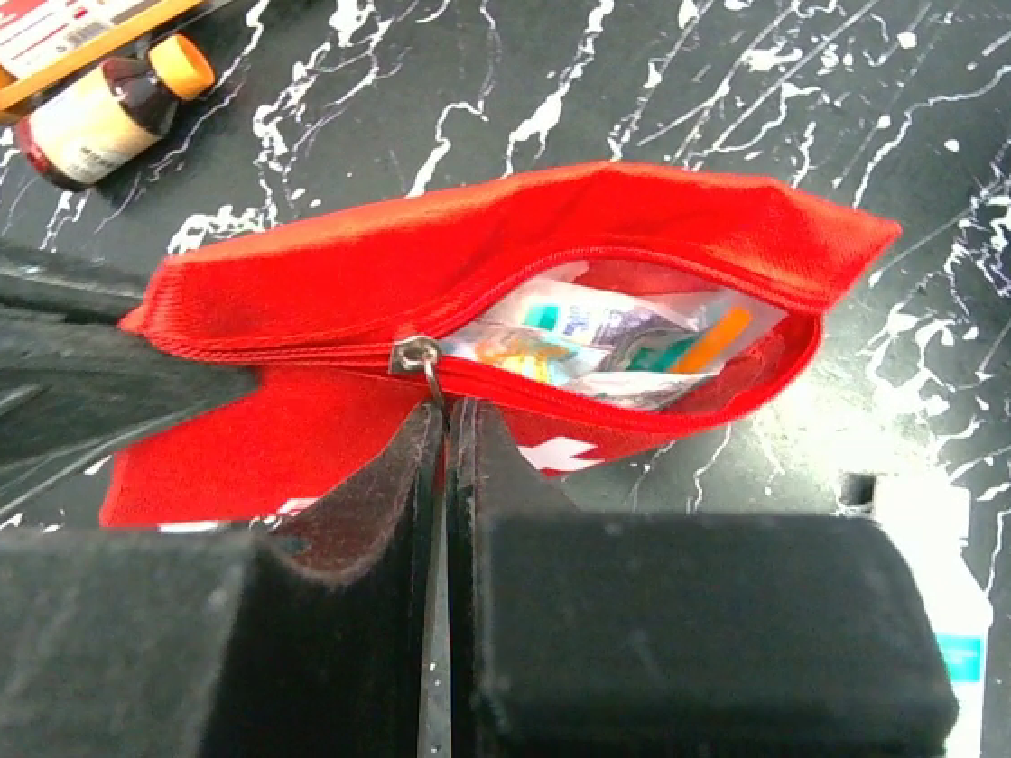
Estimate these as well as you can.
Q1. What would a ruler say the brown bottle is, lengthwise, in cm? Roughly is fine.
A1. 10cm

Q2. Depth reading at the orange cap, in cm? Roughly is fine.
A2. 35cm

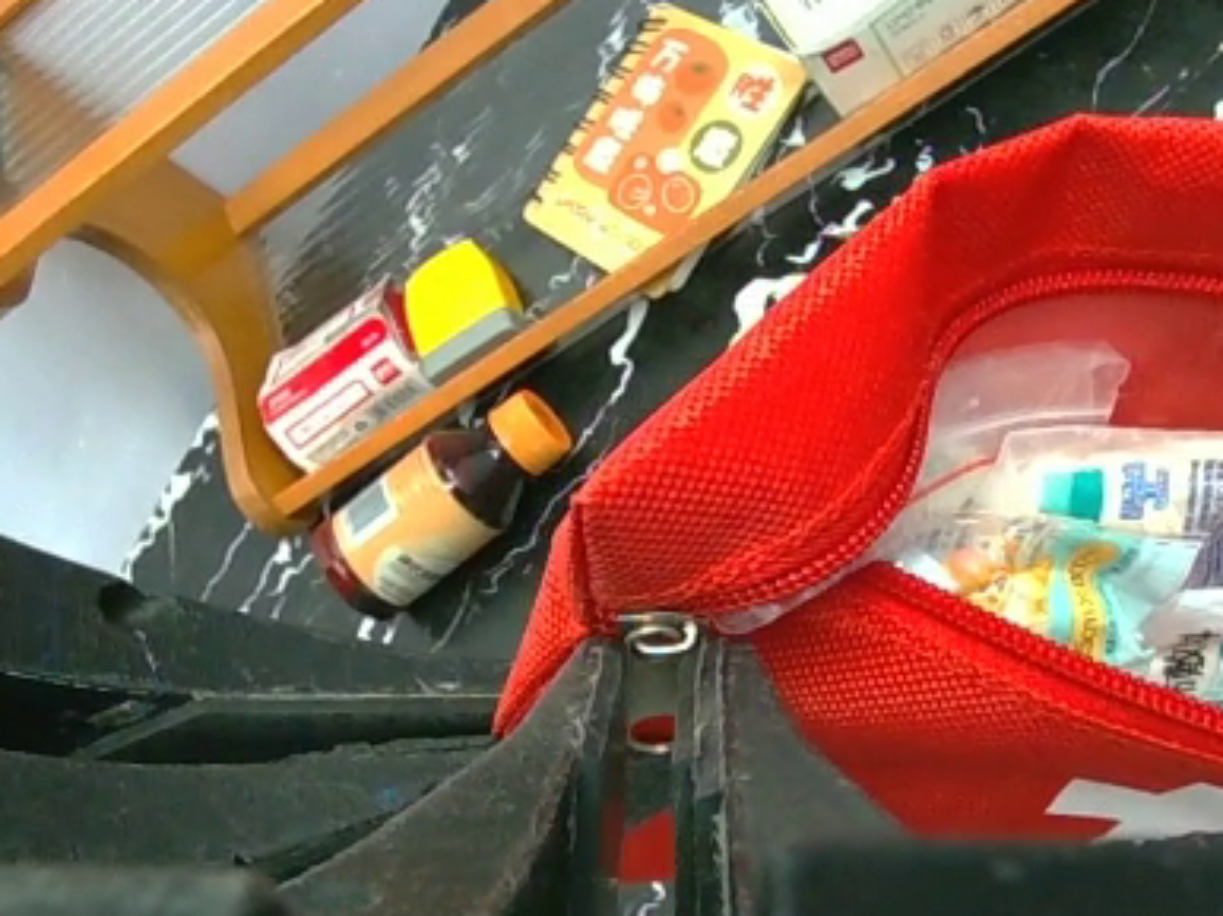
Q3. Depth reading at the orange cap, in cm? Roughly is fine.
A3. 45cm

